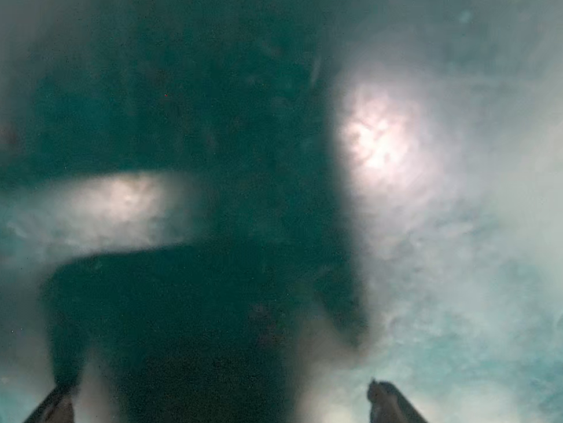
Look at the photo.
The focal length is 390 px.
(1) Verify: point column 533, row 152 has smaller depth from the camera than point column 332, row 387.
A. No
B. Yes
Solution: B. Yes
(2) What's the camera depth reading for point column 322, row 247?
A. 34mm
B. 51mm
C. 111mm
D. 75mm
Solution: D. 75mm
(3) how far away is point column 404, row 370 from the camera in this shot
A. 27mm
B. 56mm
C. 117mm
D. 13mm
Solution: C. 117mm
